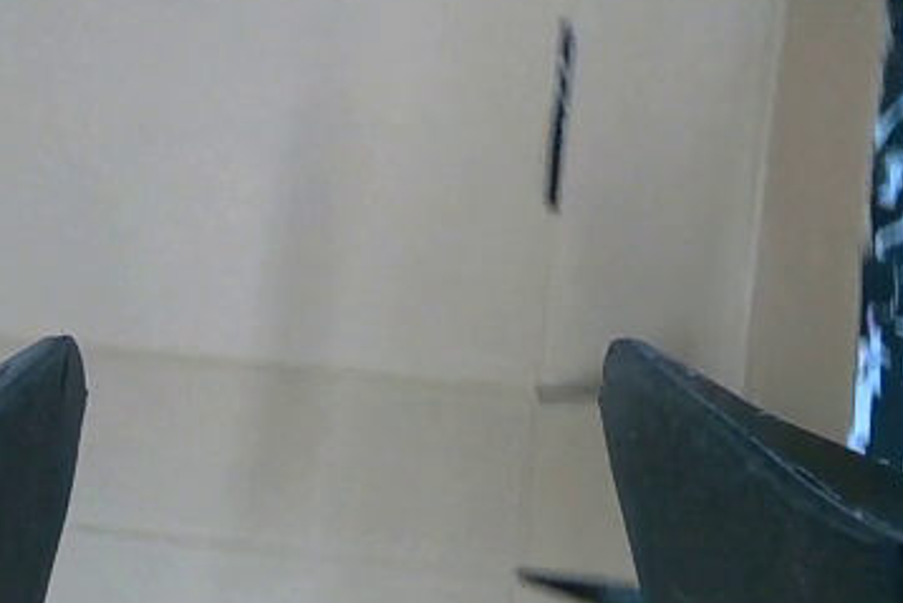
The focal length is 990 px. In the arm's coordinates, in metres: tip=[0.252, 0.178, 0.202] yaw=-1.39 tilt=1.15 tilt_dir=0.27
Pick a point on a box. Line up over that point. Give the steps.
Box: at (359, 8)
Going straight down, the gripper lands at: (463, 443)
Gap right in the picture: about -0.027 m
Gap up in the picture: about 0.145 m
Picture right, in the arm's axes = (cos(yaw), sin(yaw)) = (cos(-1.39), sin(-1.39)) = (0.180, -0.984)
Picture up, in the arm's axes = (-sin(yaw), cos(yaw)) = (0.984, 0.180)
Move = gap right * picture right + gap up * picture up = -0.027 * (0.180, -0.984) + 0.145 * (0.984, 0.180) = (0.138, 0.053) m
Target = tip + move = (0.252, 0.178) + (0.138, 0.053) = (0.390, 0.231) m
Distance to move = sqrt(0.138^2 + 0.053^2) = 0.148 m
Lined up to begin with (within 0.02 m)? 0.148 >= 0.02, so no
